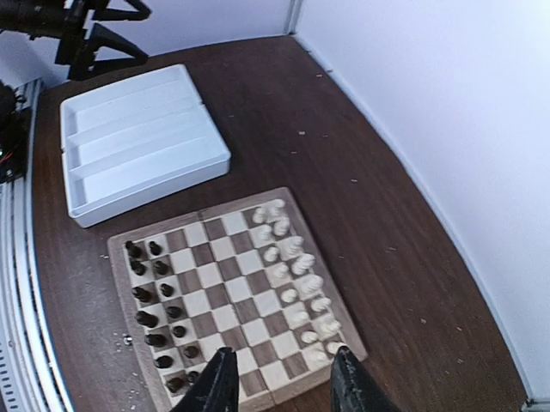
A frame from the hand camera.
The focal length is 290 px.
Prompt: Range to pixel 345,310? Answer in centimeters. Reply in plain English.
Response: The depth of pixel 345,310 is 38.4 cm.

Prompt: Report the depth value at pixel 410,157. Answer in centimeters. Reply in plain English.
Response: The z-distance from the camera to pixel 410,157 is 58.4 cm.

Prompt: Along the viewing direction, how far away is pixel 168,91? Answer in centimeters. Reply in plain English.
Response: In camera coordinates, pixel 168,91 has a depth of 55.4 cm.

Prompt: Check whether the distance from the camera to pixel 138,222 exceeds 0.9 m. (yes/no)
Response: no

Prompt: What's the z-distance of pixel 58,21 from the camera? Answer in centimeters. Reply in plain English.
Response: From the viewpoint of this photo, pixel 58,21 is 19.1 cm away.

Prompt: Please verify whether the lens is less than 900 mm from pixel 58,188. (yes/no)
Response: yes

